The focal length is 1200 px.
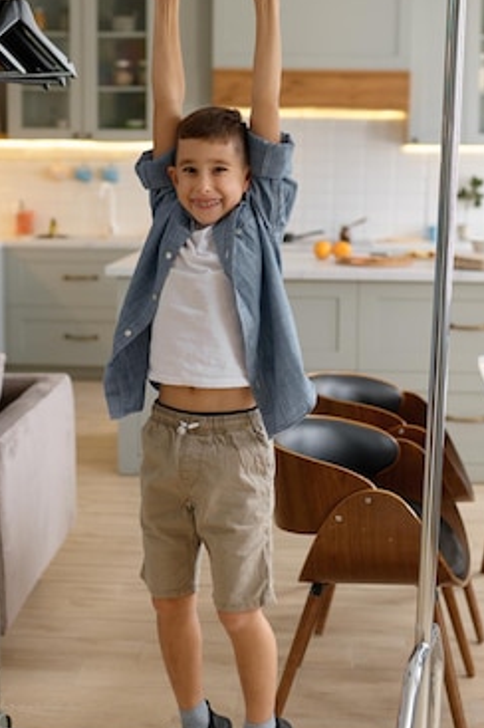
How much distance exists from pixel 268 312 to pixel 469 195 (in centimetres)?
501

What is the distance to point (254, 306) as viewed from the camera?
2.21 meters

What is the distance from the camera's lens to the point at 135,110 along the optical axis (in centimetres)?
695

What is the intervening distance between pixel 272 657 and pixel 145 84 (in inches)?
198

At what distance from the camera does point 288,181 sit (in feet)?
7.56

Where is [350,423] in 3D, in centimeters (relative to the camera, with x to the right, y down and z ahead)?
(27, 15, 302)

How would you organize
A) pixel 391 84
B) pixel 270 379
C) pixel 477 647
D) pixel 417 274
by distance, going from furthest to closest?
pixel 391 84 → pixel 417 274 → pixel 477 647 → pixel 270 379

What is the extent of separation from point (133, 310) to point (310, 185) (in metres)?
4.95

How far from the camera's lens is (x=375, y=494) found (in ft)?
8.48

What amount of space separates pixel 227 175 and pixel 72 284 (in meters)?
4.72

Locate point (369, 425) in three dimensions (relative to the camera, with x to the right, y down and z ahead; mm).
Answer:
(337, 161, 3178)

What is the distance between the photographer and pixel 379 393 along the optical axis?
345 cm

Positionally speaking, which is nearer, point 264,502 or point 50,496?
point 264,502

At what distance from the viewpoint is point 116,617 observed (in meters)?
3.47

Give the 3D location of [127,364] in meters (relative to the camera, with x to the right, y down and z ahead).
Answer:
(-0.22, 0.00, 2.33)

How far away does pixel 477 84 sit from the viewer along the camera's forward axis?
6.64 m

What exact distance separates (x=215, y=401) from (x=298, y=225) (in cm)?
504

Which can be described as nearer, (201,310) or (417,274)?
(201,310)

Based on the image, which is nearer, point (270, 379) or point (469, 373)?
point (270, 379)

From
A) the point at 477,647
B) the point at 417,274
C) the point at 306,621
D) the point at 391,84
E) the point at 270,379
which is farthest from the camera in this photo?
the point at 391,84

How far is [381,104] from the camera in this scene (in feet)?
21.8

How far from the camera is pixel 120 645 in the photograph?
3.28 metres

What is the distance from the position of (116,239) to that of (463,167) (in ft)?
6.82
